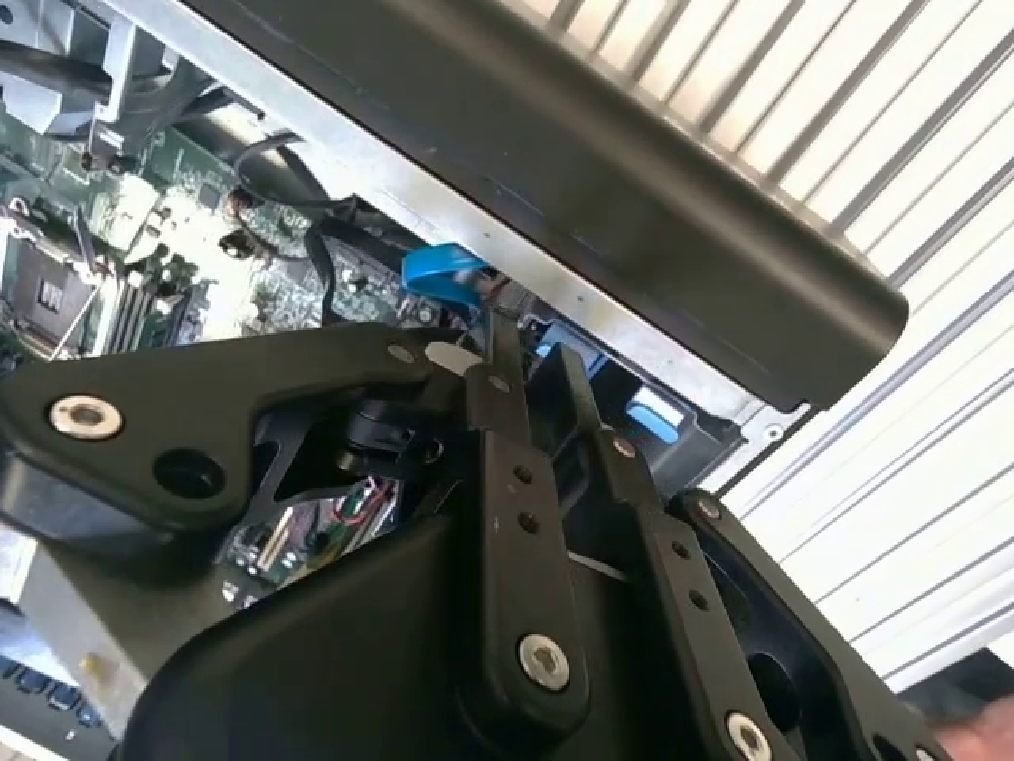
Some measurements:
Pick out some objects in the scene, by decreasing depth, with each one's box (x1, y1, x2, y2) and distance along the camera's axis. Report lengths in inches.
1. green motherboard: [0, 114, 436, 341], 13.4 in
2. black cable: [233, 216, 307, 262], 13.4 in
3. black cable: [304, 220, 347, 327], 13.0 in
4. black cable: [277, 146, 344, 209], 12.7 in
5. black cable: [0, 40, 112, 103], 9.1 in
6. black cable: [173, 87, 234, 125], 8.1 in
7. blue plastic latch: [626, 387, 686, 446], 6.9 in

